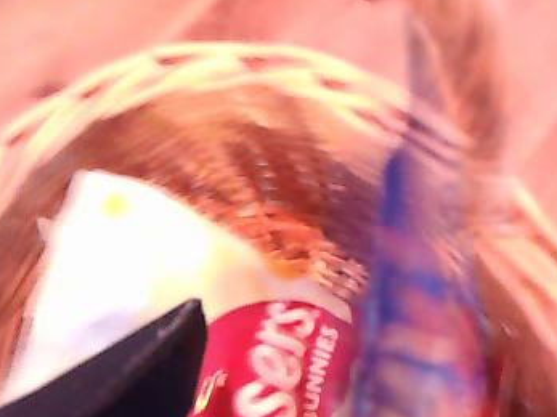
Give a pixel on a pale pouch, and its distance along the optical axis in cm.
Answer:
[114, 263], 21.0 cm

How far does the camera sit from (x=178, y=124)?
24.3 centimetres

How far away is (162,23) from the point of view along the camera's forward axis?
396 mm

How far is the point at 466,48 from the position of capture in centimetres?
34.7

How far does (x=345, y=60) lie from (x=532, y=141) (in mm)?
102

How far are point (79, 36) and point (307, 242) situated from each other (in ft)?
0.644

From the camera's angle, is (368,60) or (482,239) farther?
(368,60)

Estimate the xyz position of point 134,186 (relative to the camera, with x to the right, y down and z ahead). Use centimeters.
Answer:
(-4.1, -0.7, 22.0)

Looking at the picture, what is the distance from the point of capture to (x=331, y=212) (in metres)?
0.276

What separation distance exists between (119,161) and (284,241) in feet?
0.236

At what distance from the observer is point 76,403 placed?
100mm

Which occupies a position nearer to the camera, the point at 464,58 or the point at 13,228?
the point at 13,228

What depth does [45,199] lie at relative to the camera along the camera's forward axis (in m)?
0.238

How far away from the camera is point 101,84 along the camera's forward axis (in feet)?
0.785

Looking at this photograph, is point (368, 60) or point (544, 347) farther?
point (368, 60)

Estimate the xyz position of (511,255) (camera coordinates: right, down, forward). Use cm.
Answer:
(6.1, 1.3, 18.7)

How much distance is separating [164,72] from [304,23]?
6.16 inches

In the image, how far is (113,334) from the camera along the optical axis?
20.2 centimetres
